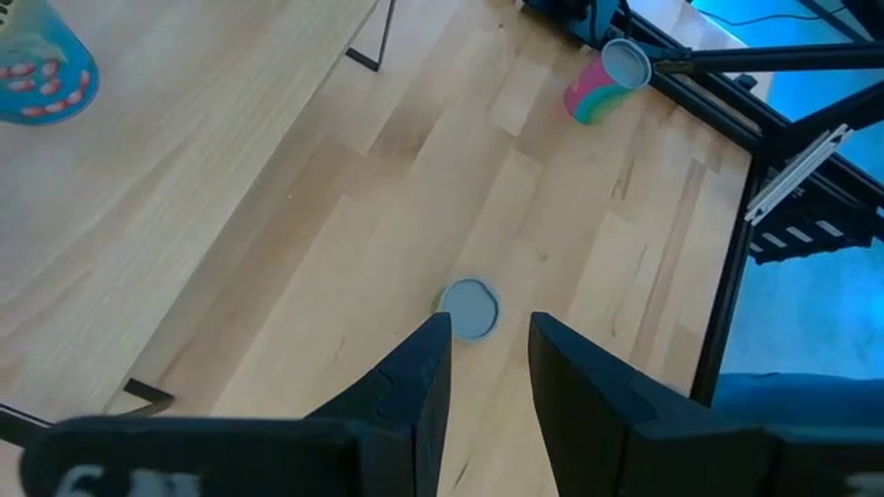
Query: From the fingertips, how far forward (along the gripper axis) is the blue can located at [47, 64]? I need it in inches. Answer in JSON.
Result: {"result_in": 6.7}
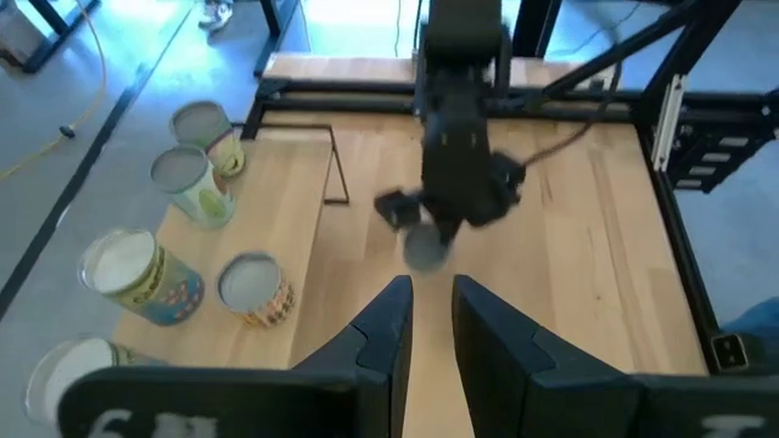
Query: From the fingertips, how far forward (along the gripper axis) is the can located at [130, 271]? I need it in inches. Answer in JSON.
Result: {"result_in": 8.6}
